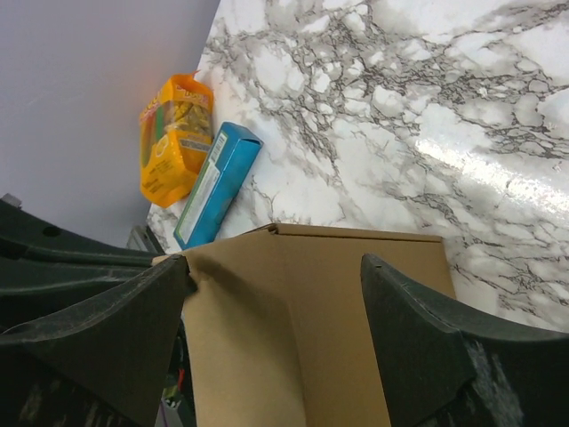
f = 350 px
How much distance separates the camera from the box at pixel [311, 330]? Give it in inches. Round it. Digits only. 6
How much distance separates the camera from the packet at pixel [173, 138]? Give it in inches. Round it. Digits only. 19
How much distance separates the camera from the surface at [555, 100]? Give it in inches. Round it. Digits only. 9
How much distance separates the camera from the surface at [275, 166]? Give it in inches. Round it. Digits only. 17
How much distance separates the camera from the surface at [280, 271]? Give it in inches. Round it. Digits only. 6
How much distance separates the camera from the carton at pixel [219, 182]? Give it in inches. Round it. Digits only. 18
